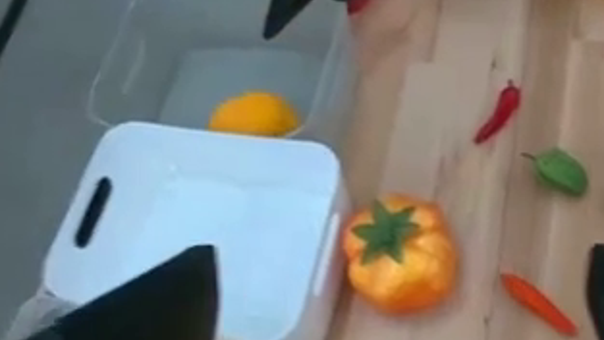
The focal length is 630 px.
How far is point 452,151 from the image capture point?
48.4 centimetres

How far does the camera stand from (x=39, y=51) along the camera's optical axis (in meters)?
2.01

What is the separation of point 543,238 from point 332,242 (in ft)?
0.49

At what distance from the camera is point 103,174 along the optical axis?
0.49 meters

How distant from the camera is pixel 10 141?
1865 millimetres

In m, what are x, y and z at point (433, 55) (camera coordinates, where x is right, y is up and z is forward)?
(0.113, 0.098, 0.531)

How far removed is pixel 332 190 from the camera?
411 mm

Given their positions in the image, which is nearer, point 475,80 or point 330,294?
point 330,294

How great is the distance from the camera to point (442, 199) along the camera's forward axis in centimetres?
46.8

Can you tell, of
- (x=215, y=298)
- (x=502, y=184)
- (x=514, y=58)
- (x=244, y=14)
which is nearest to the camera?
(x=215, y=298)

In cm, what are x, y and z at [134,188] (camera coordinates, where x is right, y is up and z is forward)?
(-13.5, -1.5, 51.9)

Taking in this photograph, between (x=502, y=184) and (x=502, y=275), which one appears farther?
(x=502, y=184)

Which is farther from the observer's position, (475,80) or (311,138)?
(475,80)

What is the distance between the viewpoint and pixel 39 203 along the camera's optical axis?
1.73 meters

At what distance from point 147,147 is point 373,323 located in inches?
8.72

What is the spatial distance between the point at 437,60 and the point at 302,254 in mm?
200

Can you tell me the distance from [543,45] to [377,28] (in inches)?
5.76

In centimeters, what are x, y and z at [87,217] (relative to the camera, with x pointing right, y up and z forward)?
(-16.0, -3.6, 48.1)

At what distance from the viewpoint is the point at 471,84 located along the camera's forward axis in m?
0.51

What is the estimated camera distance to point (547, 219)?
0.44 metres

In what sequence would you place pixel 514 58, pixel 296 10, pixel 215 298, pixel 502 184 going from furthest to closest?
1. pixel 514 58
2. pixel 502 184
3. pixel 296 10
4. pixel 215 298

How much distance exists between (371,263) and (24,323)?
25.7cm

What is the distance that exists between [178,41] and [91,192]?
0.18 metres
